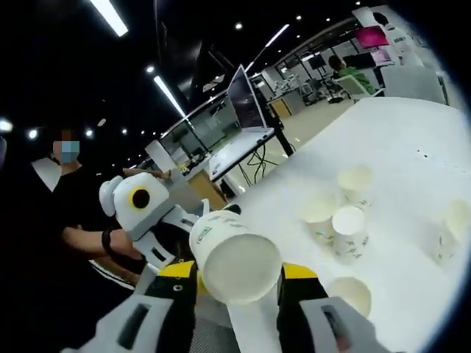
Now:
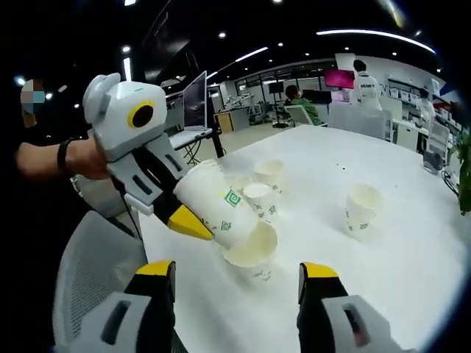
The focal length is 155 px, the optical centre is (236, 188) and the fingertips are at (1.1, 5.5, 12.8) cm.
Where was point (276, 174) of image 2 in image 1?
[363, 187]
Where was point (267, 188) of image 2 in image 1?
[358, 215]
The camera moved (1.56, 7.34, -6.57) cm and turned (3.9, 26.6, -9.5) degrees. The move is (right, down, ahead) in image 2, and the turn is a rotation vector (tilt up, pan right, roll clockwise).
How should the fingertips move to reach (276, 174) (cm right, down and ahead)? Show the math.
In image 1: (363, 187)
Lens distortion: too large to triangulate
Estimated depth ≈ 33.2 cm
Right of the camera ≈ 8.9 cm
Down from the camera ≈ -3.0 cm
Offset = (right, down, depth) - fingertips = (8.9, -3.0, 33.2) - (1.1, 5.5, 12.8) = (7.8, -8.5, 20.4) cm
Between the fingers? no
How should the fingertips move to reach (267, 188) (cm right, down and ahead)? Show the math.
In image 1: (358, 215)
Lens distortion: too large to triangulate
Estimated depth ≈ 28.4 cm
Right of the camera = (x - centre x) × depth / focal length = (267 - 236) × 28.4 / 155 = 5.7 cm
Down from the camera = (y - centre y) × depth / focal length = (188 - 188) × 28.4 / 155 = 0.0 cm
Offset = (right, down, depth) - fingertips = (5.7, 0.0, 28.4) - (1.1, 5.5, 12.8) = (4.6, -5.5, 15.6) cm
Between the fingers? no
